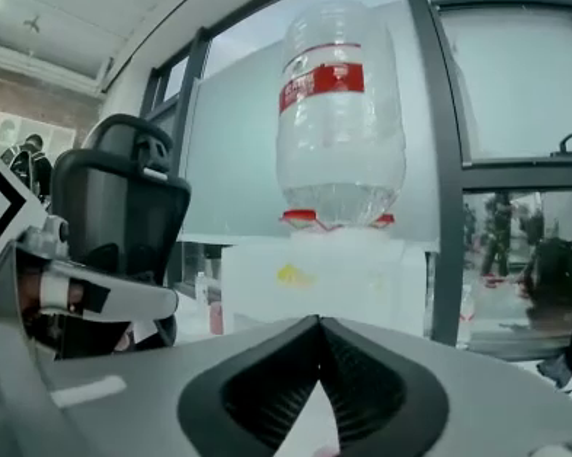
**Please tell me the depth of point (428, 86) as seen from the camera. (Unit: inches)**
24.0 in.

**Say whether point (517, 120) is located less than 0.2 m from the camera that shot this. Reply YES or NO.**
NO.

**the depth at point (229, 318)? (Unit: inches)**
13.0 in.

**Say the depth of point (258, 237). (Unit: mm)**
1117 mm.

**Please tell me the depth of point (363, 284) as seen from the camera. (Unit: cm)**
22.2 cm.

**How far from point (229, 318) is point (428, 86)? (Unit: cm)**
93.2 cm.

